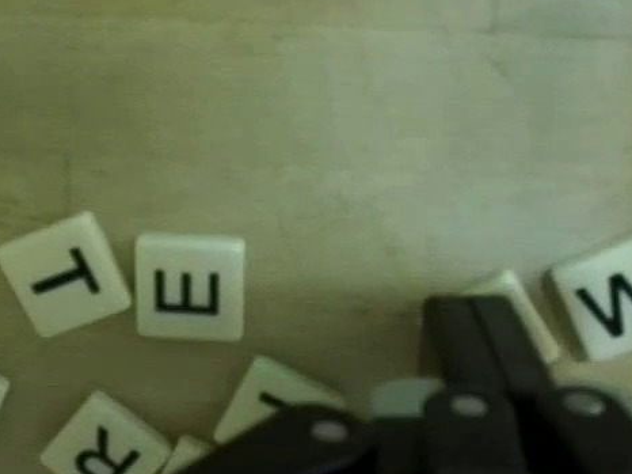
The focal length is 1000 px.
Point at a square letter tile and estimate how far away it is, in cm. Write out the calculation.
Pixel: (61, 268)
Edge pixels: (18, 297), (113, 256)
Size in pixels = sqrt((113 - 18)**2 + (297 - 256)**2) = 103 px
True size ~ 1.9 cm
Depth = focal length * true size / size in pixels = 1000 * 1.9 / 103 = 18.4 cm
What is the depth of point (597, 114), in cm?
16.0
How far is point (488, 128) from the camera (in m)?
0.162
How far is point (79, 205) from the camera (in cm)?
17.2
